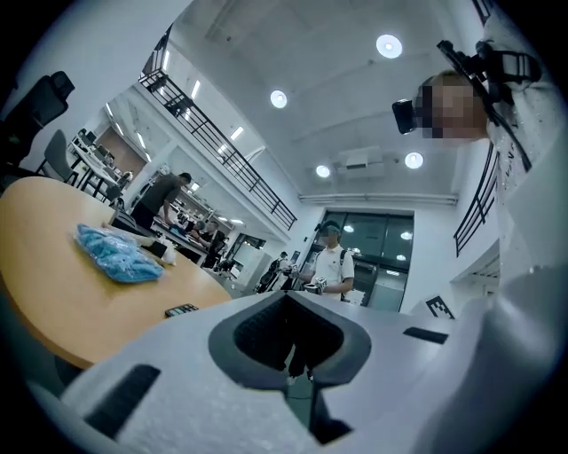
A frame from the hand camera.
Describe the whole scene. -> This is a wide fisheye view of a tall, bright indoor workspace with white walls and an upper level behind dark railings. A rounded wooden table is on the left, and several people are standing around the room, some near cluttered desks. Dark gripper jaws fill the bottom centre of the view.
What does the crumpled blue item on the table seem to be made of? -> It seems to be made of thin, crinkly plastic.
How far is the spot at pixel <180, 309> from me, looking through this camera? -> About 26 centimeters from the camera.
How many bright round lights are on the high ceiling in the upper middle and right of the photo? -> There are four bright round lights there.
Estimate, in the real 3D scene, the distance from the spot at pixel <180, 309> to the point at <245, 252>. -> I'd say 640 centimeters.
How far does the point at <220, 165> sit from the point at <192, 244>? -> Just about 277 centimeters.
